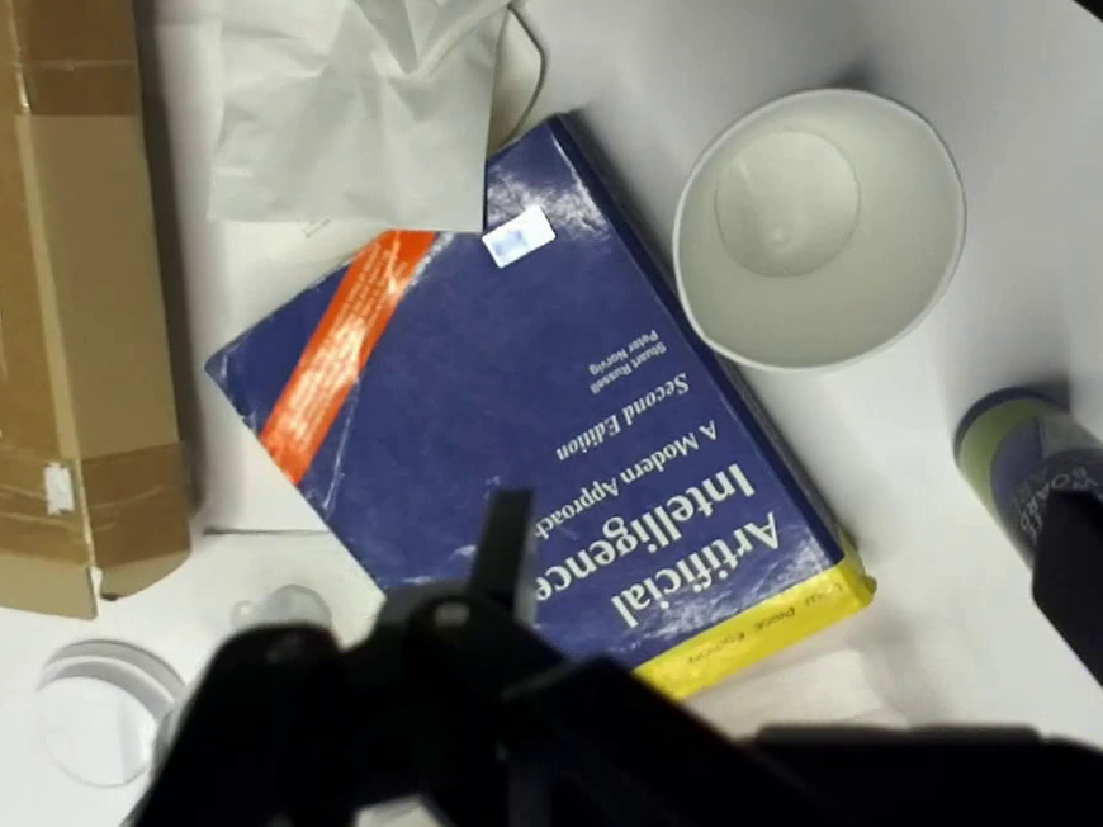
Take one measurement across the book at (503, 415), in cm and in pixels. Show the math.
Real size: about 24.1 cm
Edges: (381, 235), (692, 694)
Size in pixels = sqrt((692 - 381)^2 + (694 - 235)^2) = 554 px
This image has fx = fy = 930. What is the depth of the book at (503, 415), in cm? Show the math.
Distance = focal length * real size / size in pixels = 930 * 24.1 / 554 = 40.5 cm
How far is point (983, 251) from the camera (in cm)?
39.4
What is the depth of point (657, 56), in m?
0.379
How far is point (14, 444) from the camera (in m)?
0.394
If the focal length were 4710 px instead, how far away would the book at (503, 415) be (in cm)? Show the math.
Distance = focal length * real size / size in pixels = 4710 * 24.1 / 554 = 204.9 cm
